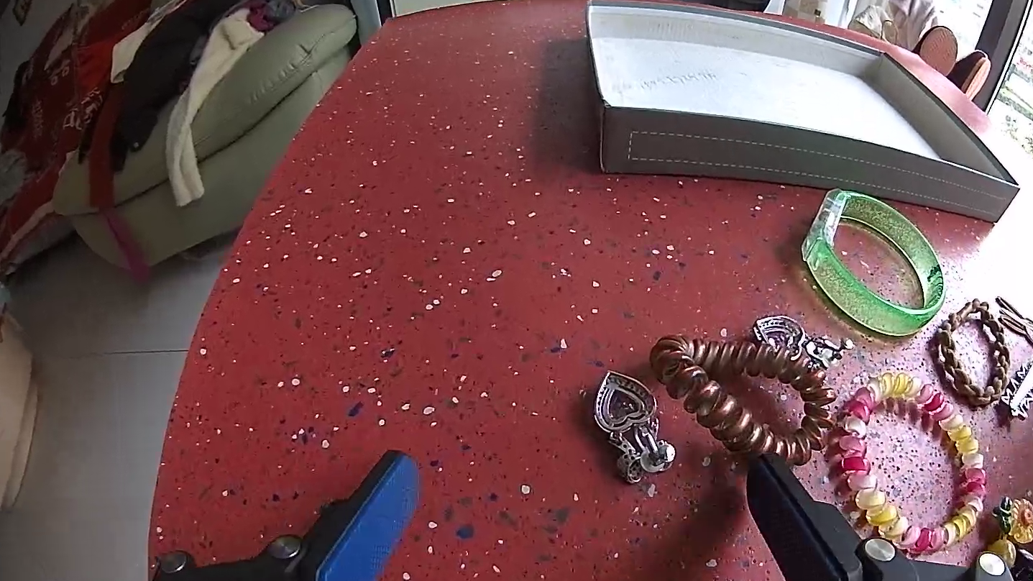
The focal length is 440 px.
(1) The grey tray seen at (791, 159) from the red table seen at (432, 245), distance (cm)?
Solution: 16.8cm
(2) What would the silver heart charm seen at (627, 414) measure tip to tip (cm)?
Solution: 3.3cm
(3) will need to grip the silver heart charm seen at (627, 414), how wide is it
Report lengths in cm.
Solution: 1.6cm
